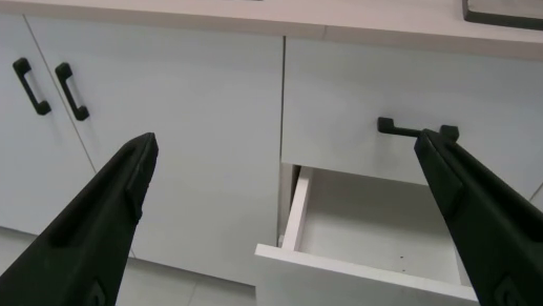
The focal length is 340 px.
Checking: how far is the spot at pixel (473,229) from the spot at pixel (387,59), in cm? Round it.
~36 cm
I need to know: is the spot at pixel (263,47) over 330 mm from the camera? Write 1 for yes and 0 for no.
1
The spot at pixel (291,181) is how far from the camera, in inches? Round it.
~23 in
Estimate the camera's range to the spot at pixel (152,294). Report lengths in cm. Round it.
~91 cm
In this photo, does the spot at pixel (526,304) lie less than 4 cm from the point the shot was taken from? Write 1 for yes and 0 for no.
0
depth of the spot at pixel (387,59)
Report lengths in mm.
~418 mm
